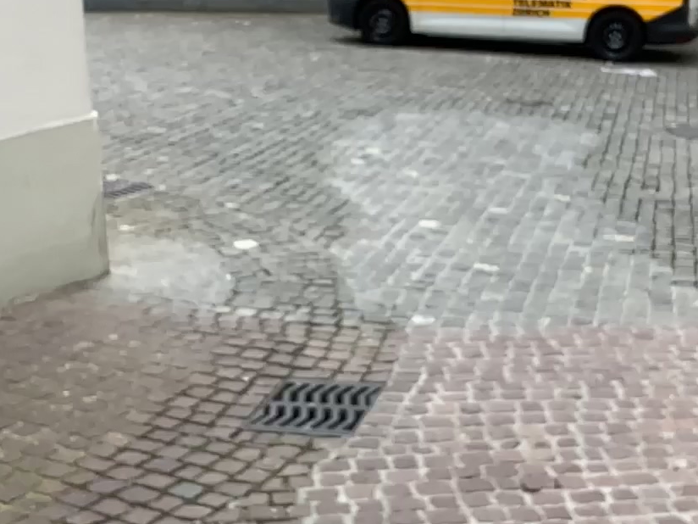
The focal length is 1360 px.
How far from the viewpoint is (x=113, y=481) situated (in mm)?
4103

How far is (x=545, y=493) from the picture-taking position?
4.02 meters

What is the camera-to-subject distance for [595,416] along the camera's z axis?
4.68 metres

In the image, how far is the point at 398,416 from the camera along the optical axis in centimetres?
468

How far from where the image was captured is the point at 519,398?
16.0ft

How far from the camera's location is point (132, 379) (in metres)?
5.03
